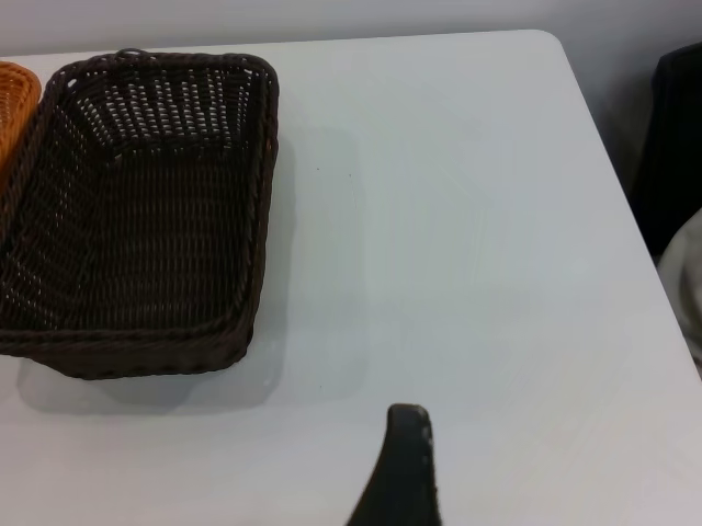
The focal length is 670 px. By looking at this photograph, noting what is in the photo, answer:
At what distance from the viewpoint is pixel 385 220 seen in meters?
0.640

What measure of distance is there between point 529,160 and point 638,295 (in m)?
0.177

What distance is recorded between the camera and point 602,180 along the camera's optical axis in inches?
26.29

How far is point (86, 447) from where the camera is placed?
51.7 centimetres

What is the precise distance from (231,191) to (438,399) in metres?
0.287

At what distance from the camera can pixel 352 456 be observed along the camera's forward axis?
0.513 meters

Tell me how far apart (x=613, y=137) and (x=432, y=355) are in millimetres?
627

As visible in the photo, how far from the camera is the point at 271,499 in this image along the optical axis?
495 mm

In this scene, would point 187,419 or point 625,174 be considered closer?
point 187,419

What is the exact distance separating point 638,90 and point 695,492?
0.629 m

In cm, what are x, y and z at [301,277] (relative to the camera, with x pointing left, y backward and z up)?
(4.0, -60.3, -0.8)

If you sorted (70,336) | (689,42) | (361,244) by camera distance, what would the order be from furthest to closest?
(689,42) > (361,244) > (70,336)

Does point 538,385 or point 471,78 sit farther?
point 471,78

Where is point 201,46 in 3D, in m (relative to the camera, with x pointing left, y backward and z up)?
(0.173, -0.809, 0.268)

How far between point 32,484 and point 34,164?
0.266 meters

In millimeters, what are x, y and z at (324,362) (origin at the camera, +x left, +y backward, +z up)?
(17, -557, -78)

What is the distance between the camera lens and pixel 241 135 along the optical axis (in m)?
0.686

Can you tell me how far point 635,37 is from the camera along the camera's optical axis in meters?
0.868

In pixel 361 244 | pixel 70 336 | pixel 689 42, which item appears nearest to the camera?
pixel 70 336

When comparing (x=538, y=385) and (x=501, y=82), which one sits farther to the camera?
(x=501, y=82)

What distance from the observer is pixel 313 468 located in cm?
50.7

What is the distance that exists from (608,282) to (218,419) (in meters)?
0.359

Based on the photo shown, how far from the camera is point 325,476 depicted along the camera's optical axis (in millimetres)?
504
